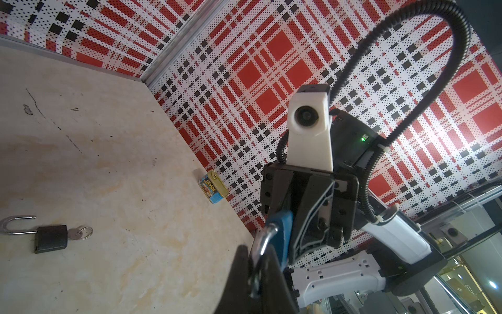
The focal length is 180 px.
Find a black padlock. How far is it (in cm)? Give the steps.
Position in the image: (51, 236)
Edges: (49, 226), (52, 250)
Apparent size = √((52 - 49)² + (250 - 226)²) = 24 px
Actual size ≈ 3.2 cm
Depth = focal length × actual size / apparent size = 180 × 3.2 / 24 = 24.0 cm
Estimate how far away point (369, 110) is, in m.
0.61
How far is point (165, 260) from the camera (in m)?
0.36
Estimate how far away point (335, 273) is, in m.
0.40
